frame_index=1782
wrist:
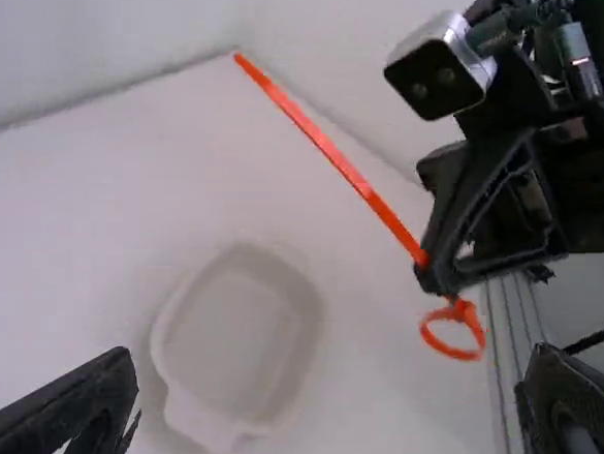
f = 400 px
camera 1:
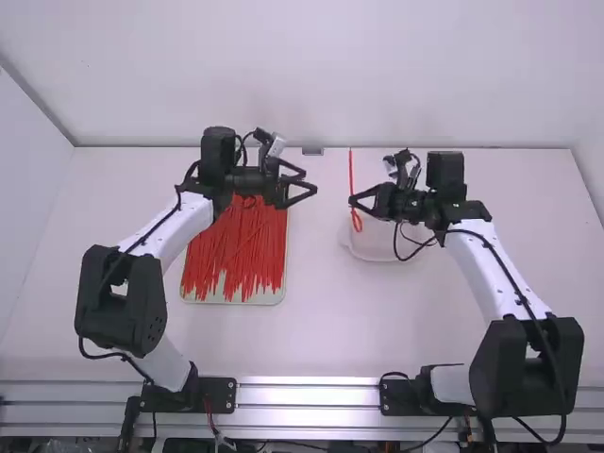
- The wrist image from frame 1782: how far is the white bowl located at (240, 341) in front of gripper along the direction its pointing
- Roughly 23.3 centimetres.
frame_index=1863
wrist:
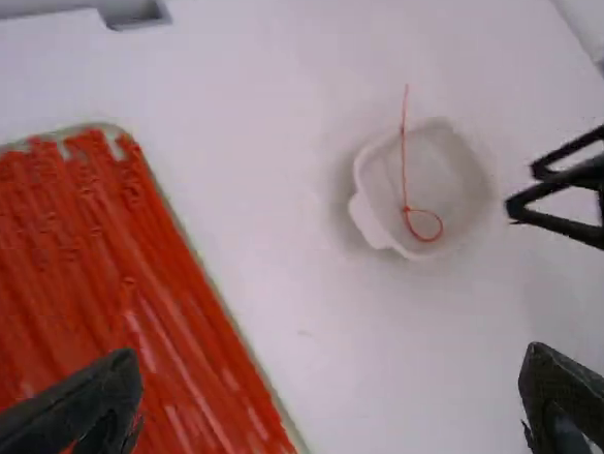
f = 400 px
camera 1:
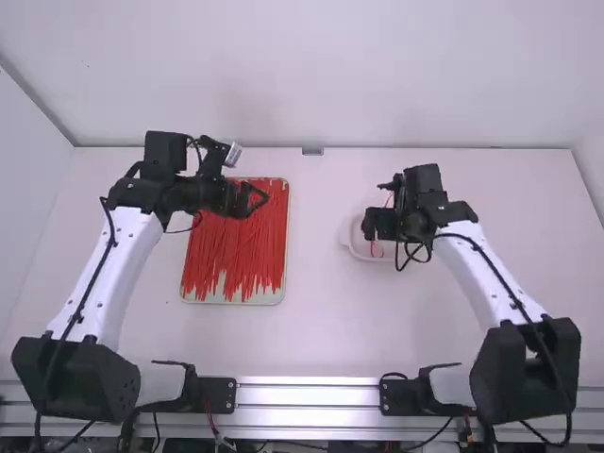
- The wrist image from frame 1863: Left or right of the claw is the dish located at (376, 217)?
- Right.
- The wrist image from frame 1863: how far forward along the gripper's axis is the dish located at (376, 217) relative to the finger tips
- Roughly 29.3 centimetres.
